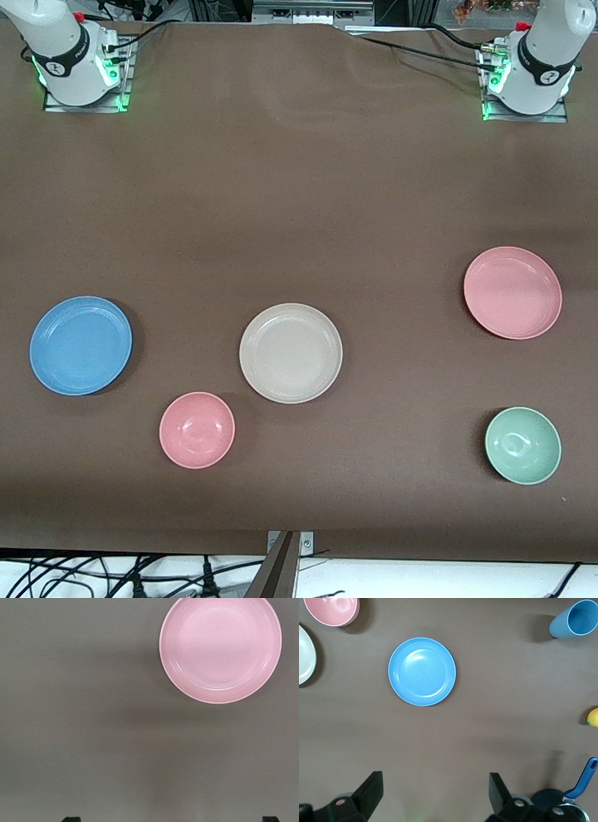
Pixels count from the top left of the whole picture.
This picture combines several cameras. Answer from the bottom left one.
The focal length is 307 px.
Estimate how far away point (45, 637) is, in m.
0.496
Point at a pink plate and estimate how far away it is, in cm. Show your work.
Position in the image: (221, 642)
Edge pixels: (159, 642), (281, 642)
Size in pixels = 281 - 159 = 122 px
Actual size: about 19.9 cm
Distance = focal length * actual size / size in pixels = 307 * 19.9 / 122 = 50.1 cm
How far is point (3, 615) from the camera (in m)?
0.479
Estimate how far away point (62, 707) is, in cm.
54.4
